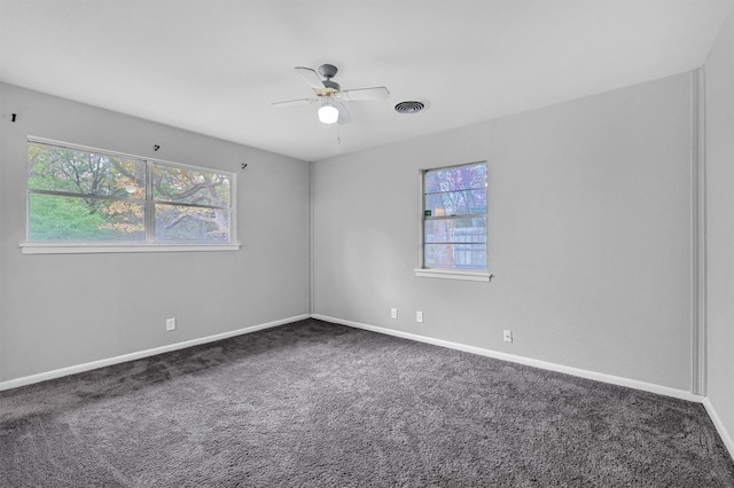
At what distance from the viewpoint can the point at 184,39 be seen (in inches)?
84.0

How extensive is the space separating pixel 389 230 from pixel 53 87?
346 centimetres

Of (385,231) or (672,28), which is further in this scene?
(385,231)

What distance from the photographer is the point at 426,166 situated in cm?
401

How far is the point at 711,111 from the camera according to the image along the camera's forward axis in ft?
7.36

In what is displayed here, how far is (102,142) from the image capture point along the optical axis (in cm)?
323

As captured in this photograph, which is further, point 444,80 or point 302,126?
point 302,126

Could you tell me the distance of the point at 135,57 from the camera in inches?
92.1

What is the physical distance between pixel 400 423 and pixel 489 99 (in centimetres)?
272

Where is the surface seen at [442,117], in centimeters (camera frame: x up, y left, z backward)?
(129, -76, -344)

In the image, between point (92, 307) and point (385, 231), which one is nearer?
point (92, 307)

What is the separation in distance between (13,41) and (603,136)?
4.31 metres

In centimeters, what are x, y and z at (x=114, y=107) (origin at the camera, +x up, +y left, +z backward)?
(129, 238, -319)

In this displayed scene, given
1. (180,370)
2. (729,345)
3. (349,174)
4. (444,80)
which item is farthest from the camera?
(349,174)

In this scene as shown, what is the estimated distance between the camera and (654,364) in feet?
8.64

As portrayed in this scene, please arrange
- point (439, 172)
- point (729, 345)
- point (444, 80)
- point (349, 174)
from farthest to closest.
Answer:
point (349, 174), point (439, 172), point (444, 80), point (729, 345)

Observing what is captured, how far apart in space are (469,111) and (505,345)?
7.68 feet

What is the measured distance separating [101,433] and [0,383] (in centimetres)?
137

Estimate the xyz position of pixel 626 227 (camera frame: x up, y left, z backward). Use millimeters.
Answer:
(135, -2109, -2750)

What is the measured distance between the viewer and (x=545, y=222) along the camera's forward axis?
10.4ft

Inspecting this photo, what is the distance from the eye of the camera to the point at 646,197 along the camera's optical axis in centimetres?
267

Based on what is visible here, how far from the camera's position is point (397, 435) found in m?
2.08

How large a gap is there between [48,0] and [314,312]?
426 centimetres
